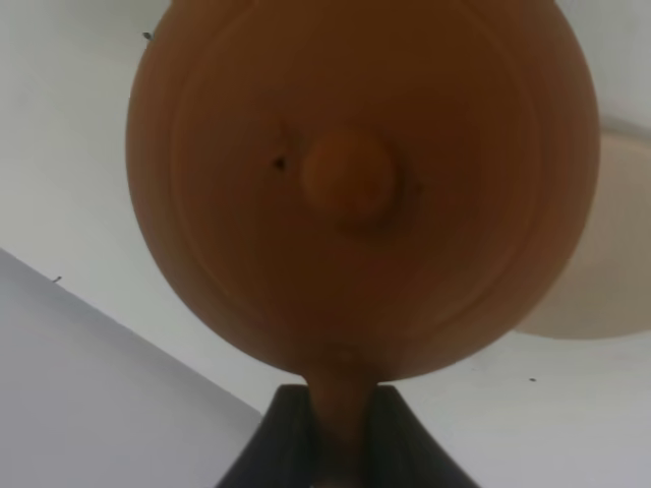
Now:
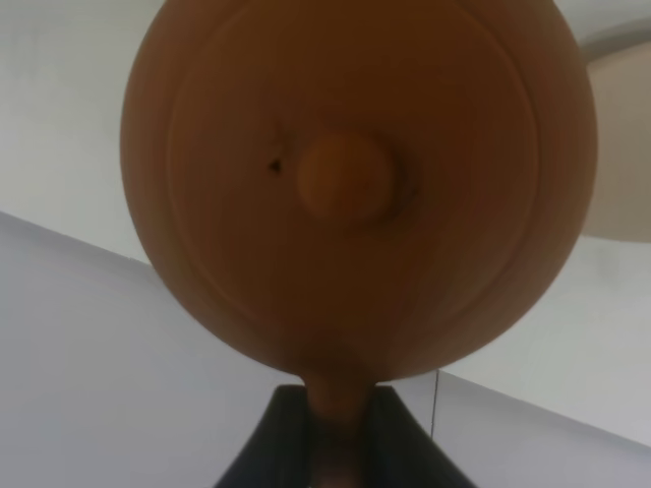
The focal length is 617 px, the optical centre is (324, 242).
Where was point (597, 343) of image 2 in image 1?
[449, 425]
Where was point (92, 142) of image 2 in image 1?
out of view
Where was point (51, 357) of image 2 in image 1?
out of view
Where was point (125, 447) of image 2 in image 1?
out of view
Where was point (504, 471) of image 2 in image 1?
out of view
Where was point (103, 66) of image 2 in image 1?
[15, 28]
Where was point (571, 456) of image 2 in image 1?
out of view
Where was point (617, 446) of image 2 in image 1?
out of view
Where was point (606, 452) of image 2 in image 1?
out of view
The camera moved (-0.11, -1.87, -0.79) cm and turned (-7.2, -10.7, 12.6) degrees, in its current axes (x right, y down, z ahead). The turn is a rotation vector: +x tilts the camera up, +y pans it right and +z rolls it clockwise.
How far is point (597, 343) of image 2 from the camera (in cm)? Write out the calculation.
Match in image 1: (449, 425)
Lens distortion: small
Corrected for the turn = (449, 425) rotated by (7.2, 10.7, -12.6) degrees = (600, 307)
Disparity in y = 307 − 343 = -36 px
Pixels from centre = 307 − 242 = 65 px
Depth = (focal length × move down − pixels from centre × move ahead) ÷ disparity = (617 × (-1.87) − 65 × (-0.79)) ÷ (-36) = (-1153.79 − (-51.35)) ÷ (-36) = -1102.44 ÷ (-36) = 30.6 cm
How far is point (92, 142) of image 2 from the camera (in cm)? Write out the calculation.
Match in image 1: out of view, so can't triangulate
Depth ≈ 29.9 cm
